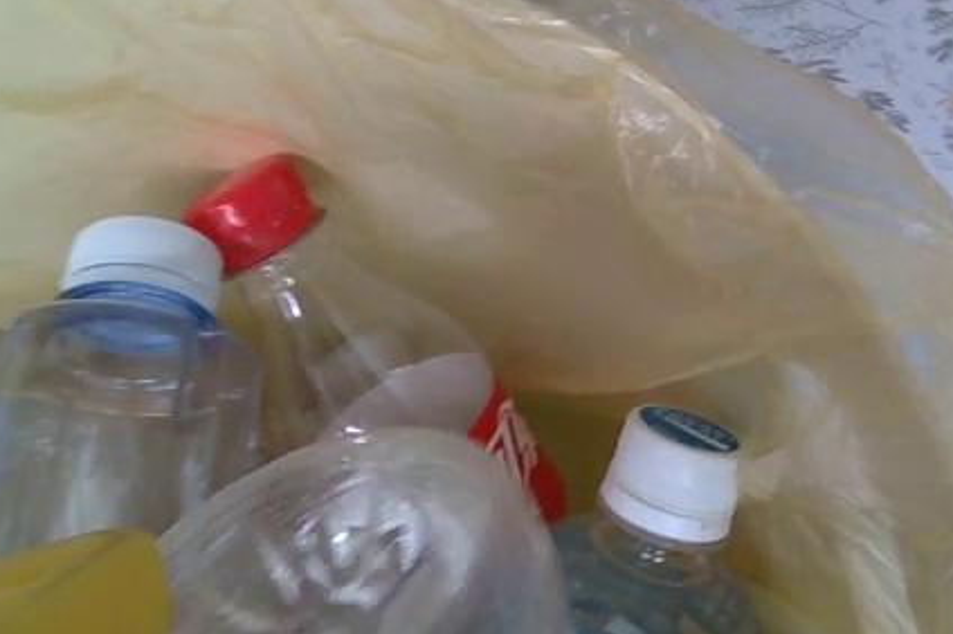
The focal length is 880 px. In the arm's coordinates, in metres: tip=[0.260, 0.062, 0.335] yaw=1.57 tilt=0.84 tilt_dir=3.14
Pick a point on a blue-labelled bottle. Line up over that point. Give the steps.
Blue-labelled bottle: at (661, 614)
Where the gripper would land: (594, 586)
Offset right in the image ~ 0.015 m
Offset up in the image ~ -0.005 m
Image right, in the arm's axes = (cos(yaw), sin(yaw)) = (cos(1.57), sin(1.57)) = (0.001, 1.000)
Image up, in the arm's axes = (-sin(yaw), cos(yaw)) = (-1.000, 0.001)
Move = offset right * image right + offset up * image up = 0.015 * (0.001, 1.000) + (-0.005) * (-1.000, 0.001) = (0.005, 0.015) m
Target = tip + move = (0.260, 0.062) + (0.005, 0.015) = (0.265, 0.077) m
Length of the move = sqrt(0.005**2 + 0.015**2) = 0.016 m
Lined up before the move (within 0.02 m)? 0.016 < 0.02, so yes
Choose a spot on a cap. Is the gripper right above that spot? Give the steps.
Cap: at (673, 479)
Where the gripper would land: (594, 586)
Offset right in the image ~ 0.018 m
Offset up in the image ~ 0.022 m
Image right, in the arm's axes = (cos(yaw), sin(yaw)) = (cos(1.57), sin(1.57)) = (0.001, 1.000)
Image up, in the arm's axes = (-sin(yaw), cos(yaw)) = (-1.000, 0.001)
Move = offset right * image right + offset up * image up = 0.018 * (0.001, 1.000) + 0.022 * (-1.000, 0.001) = (-0.022, 0.018) m
Target = tip + move = (0.260, 0.062) + (-0.022, 0.018) = (0.238, 0.080) m
Length of the move = sqrt((-0.022)**2 + 0.018**2) = 0.028 m
Lined up (within 0.02 m)? 0.028 >= 0.02, so no
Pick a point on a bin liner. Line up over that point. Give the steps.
Bin liner: at (652, 212)
Where the gripper would land: (594, 586)
Offset right in the image ~ 0.012 m
Offset up in the image ~ 0.064 m
Image right, in the arm's axes = (cos(yaw), sin(yaw)) = (cos(1.57), sin(1.57)) = (0.001, 1.000)
Image up, in the arm's axes = (-sin(yaw), cos(yaw)) = (-1.000, 0.001)
Move = offset right * image right + offset up * image up = 0.012 * (0.001, 1.000) + 0.064 * (-1.000, 0.001) = (-0.064, 0.012) m
Target = tip + move = (0.260, 0.062) + (-0.064, 0.012) = (0.196, 0.074) m
Length of the move = sqrt((-0.064)**2 + 0.012**2) = 0.065 m
Lined up before the move (within 0.02 m)? 0.065 >= 0.02, so no
